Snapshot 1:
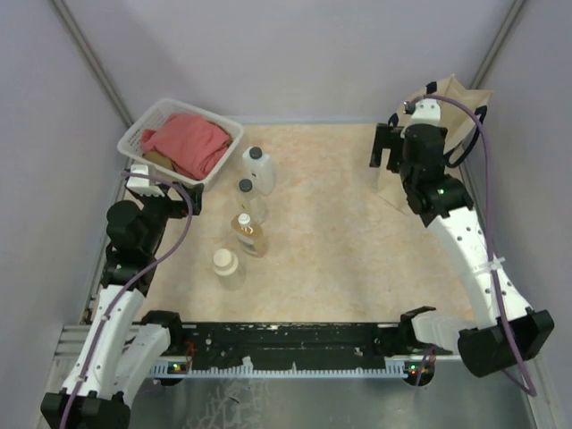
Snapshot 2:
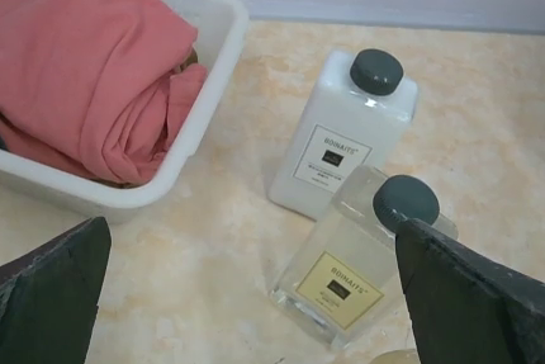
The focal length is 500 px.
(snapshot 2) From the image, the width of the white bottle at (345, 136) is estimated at 7.1 cm.
